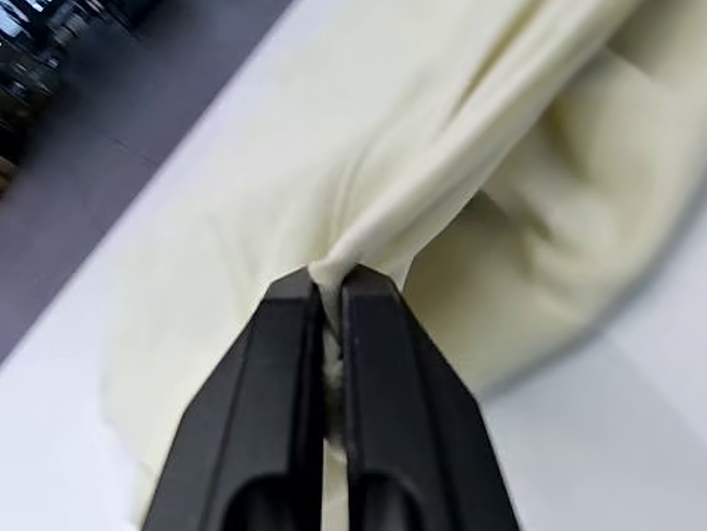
### Tell me the distance between the camera and pixel 601,310. Answer in centimeters.
~11.0 centimetres

### pixel 411,347 vs pixel 563,317, which is further away
pixel 563,317

### what is distance between pixel 411,347 and pixel 400,272
Answer in centimeters.
~3.9 centimetres

### Length of the straight line joining pixel 601,310 and pixel 599,232? Answer in centimeters.
~2.1 centimetres

